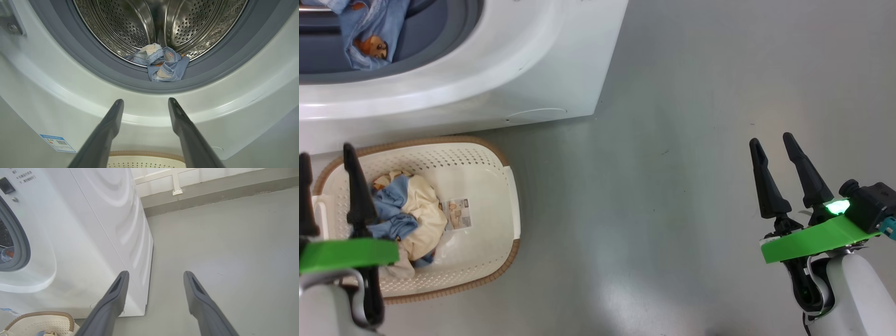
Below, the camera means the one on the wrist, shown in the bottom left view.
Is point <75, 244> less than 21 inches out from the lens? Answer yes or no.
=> yes
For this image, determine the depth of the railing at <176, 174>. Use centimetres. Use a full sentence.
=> The camera sees the railing at <176, 174> at a depth of 86 centimetres.
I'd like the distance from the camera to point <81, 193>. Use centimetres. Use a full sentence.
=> Point <81, 193> sits 23 centimetres from the camera.
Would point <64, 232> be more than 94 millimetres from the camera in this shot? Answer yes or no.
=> yes
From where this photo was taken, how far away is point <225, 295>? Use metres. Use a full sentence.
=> Point <225, 295> sits 0.42 metres from the camera.
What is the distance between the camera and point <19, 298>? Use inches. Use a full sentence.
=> The camera sees point <19, 298> at a depth of 17 inches.
